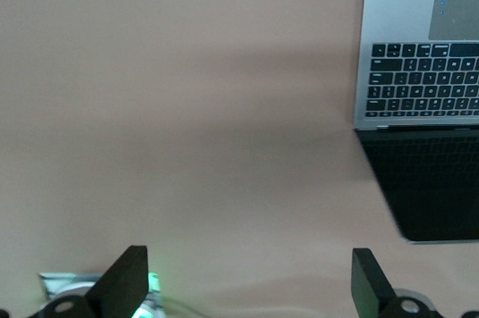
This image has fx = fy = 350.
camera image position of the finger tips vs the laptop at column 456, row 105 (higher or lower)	Lower
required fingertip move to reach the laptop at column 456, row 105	Right 25.9 cm, up 5.9 cm, forward 31.2 cm
